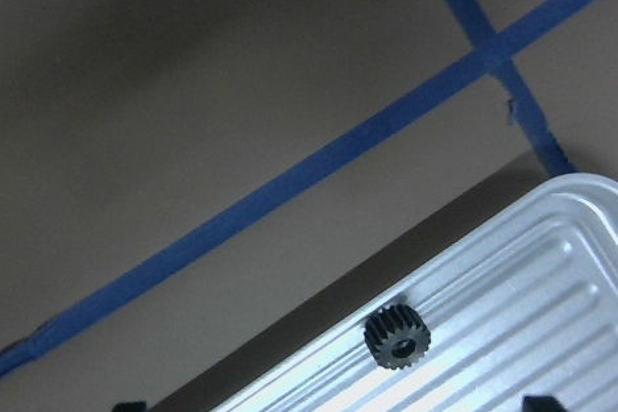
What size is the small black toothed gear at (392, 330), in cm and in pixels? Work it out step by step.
True span ≈ 2.2 cm
Edges: (379, 309), (413, 363)
Span in the image = √((413 - 379)² + (363 - 309)²) = 64 px
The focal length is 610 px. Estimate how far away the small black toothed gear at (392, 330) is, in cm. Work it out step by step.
Distance from the camera = focal length × true span / span in the image = 610 × 2.2 / 64 = 21.0 cm
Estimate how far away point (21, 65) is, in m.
0.216
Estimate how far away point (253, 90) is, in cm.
22.1
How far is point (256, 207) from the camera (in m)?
0.225
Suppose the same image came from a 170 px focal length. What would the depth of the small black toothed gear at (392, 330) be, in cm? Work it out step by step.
Distance from the camera = focal length × true span / span in the image = 170 × 2.2 / 64 = 5.8 cm
